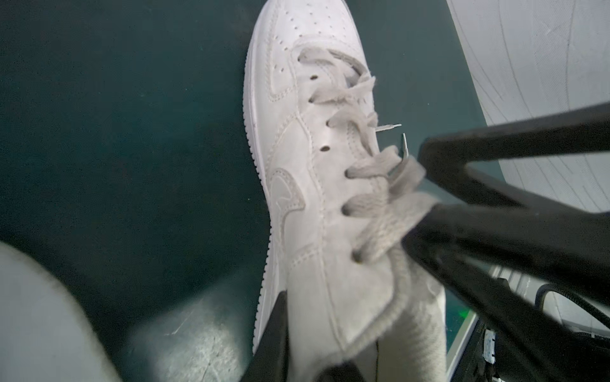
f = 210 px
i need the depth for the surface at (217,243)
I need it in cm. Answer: The surface at (217,243) has a depth from the camera of 13.5 cm.
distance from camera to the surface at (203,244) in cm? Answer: The z-distance from the camera to the surface at (203,244) is 13.1 cm.
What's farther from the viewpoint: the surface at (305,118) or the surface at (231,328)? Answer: Between the surface at (305,118) and the surface at (231,328), the more distant from the lens is the surface at (231,328).
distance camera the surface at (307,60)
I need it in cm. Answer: In camera coordinates, the surface at (307,60) has a depth of 12.0 cm.
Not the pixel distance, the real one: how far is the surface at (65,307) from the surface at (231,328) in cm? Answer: As the crow flies, the surface at (65,307) to the surface at (231,328) is 8.0 cm.
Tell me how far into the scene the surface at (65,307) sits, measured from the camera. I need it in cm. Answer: The z-distance from the camera to the surface at (65,307) is 9.8 cm.
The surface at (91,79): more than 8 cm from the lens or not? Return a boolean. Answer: True
